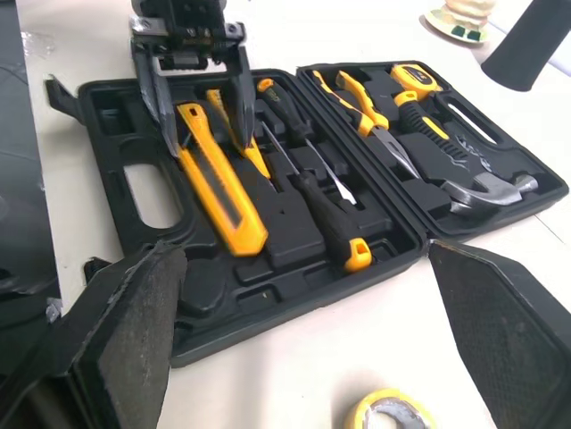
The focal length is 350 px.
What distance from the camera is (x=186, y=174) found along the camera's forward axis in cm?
24.1

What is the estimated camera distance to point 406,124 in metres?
0.34

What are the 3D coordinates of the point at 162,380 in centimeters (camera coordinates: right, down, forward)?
(-2.7, 3.6, 7.7)

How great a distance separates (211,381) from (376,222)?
0.15 metres

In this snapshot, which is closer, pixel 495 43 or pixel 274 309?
pixel 274 309

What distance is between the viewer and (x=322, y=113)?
307 mm

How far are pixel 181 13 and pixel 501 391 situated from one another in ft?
0.79

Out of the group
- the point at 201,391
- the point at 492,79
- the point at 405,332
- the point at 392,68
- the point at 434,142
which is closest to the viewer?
the point at 201,391

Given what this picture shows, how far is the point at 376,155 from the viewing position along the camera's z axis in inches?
11.08

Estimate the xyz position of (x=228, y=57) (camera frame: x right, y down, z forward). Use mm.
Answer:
(-41, -115, 252)

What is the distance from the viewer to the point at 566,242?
1.012ft

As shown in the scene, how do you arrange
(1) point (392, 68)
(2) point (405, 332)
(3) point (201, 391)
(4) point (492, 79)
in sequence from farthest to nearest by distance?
1. (4) point (492, 79)
2. (1) point (392, 68)
3. (2) point (405, 332)
4. (3) point (201, 391)

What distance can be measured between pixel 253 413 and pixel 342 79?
1.043 ft

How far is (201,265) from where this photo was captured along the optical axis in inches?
7.84

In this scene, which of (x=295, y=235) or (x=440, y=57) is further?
(x=440, y=57)

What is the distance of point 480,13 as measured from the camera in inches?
21.57

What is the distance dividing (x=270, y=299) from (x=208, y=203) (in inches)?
2.93

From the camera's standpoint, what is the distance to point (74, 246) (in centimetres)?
20.5

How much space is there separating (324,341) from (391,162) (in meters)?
0.16

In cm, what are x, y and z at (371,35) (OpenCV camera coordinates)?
(12.9, -26.9, 51.4)

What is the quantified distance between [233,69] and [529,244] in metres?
0.28

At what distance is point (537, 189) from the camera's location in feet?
1.05
